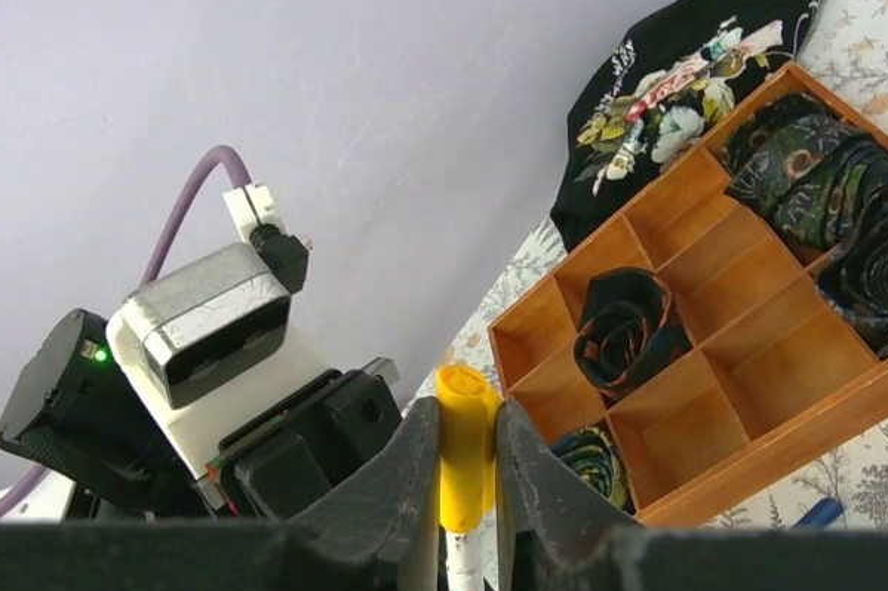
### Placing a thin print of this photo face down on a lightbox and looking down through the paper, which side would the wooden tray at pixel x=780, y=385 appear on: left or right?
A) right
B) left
B

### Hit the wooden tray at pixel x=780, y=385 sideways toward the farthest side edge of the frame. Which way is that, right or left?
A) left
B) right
A

